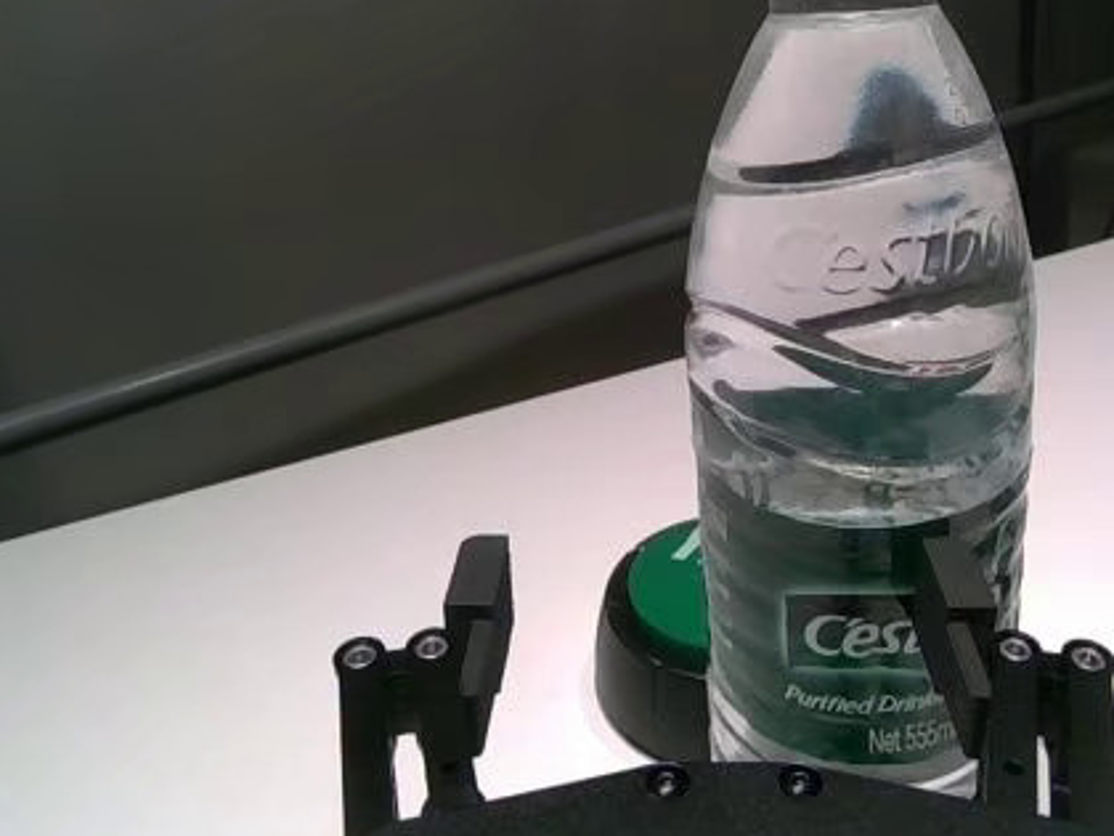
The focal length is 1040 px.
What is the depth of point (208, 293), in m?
0.856
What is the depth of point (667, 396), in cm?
47.3
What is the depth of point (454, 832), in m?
0.100
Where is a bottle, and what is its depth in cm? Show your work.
Position in the image: (860, 343)
Edges: (688, 317), (1033, 317)
Size in pixels = 1033 - 688 = 345 px
Physical size ≈ 6.2 cm
Distance = focal length × physical size / size in pixels = 1040 × 6.2 / 345 = 18.7 cm
